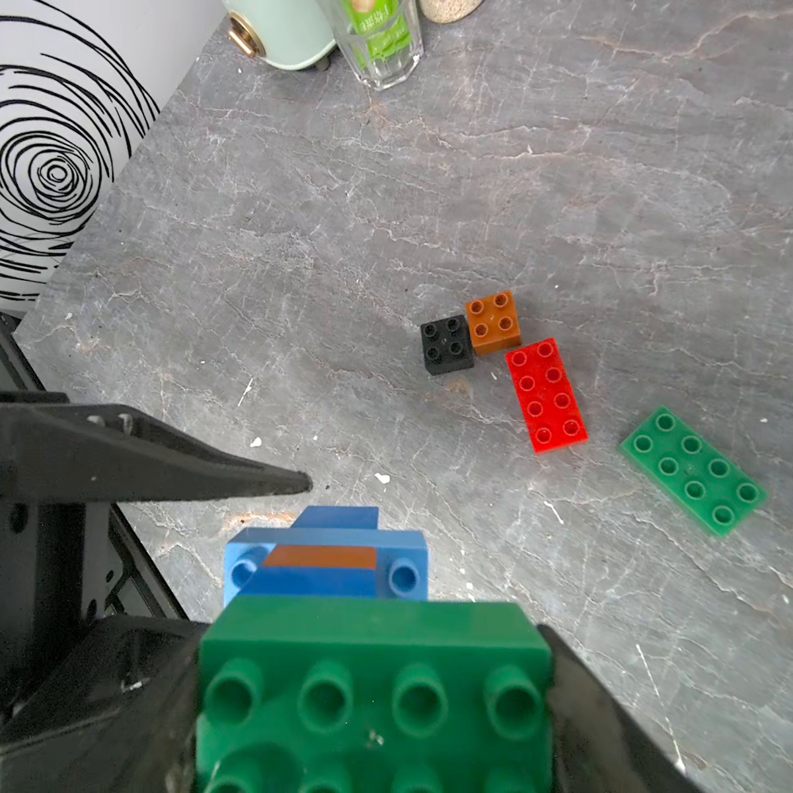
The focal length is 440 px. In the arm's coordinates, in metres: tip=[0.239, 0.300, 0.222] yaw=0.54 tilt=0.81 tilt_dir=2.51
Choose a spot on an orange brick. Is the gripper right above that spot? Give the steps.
Orange brick: pixel (493, 321)
Spot straight below the gripper: (374, 648)
Gap right in the picture ≈ 0.010 m
Gap up in the picture ≈ 0.148 m
Picture right, in the arm's axes = (cos(yaw), sin(yaw)) = (cos(0.54), sin(0.54)) = (0.858, 0.514)
Picture up, in the arm's axes = (-sin(yaw), cos(yaw)) = (-0.514, 0.858)
Move = gap right × picture right + gap up × picture up = 0.010 × (0.858, 0.514) + 0.148 × (-0.514, 0.858) = (-0.067, 0.132) m
Goal = tip + move = (0.239, 0.300) + (-0.067, 0.132) = (0.172, 0.432) m
Length of the move = √((-0.067)² + 0.132²) = 0.148 m
Lined up (within 0.02 m)? 0.148 ≥ 0.02, so no
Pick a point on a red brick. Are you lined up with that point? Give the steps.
Red brick: pixel (547, 395)
Spot straight below the gripper: (374, 648)
Gap right in the picture ≈ 0.038 m
Gap up in the picture ≈ 0.097 m
Picture right, in the arm's axes = (cos(yaw), sin(yaw)) = (cos(0.54), sin(0.54)) = (0.858, 0.514)
Picture up, in the arm's axes = (-sin(yaw), cos(yaw)) = (-0.514, 0.858)
Move = gap right × picture right + gap up × picture up = 0.038 × (0.858, 0.514) + 0.097 × (-0.514, 0.858) = (-0.017, 0.103) m
Goal = tip + move = (0.239, 0.300) + (-0.017, 0.103) = (0.222, 0.403) m
Length of the move = √((-0.017)² + 0.103²) = 0.104 m
Lined up (within 0.02 m)? 0.104 ≥ 0.02, so no
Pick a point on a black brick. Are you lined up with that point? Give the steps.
Black brick: pixel (447, 343)
Spot straight below the gripper: (374, 648)
Gap right in the picture ≈ -0.022 m (as if seen from straight overhead; perspective puts the point's pixel right of the landing spot)
Gap up in the picture ≈ 0.138 m
Picture right, in the arm's axes = (cos(yaw), sin(yaw)) = (cos(0.54), sin(0.54)) = (0.858, 0.514)
Picture up, in the arm's axes = (-sin(yaw), cos(yaw)) = (-0.514, 0.858)
Move = gap right × picture right + gap up × picture up = -0.022 × (0.858, 0.514) + 0.138 × (-0.514, 0.858) = (-0.090, 0.107) m
Goal = tip + move = (0.239, 0.300) + (-0.090, 0.107) = (0.149, 0.407) m
Length of the move = √((-0.090)² + 0.107²) = 0.140 m
Lined up (within 0.02 m)? 0.140 ≥ 0.02, so no
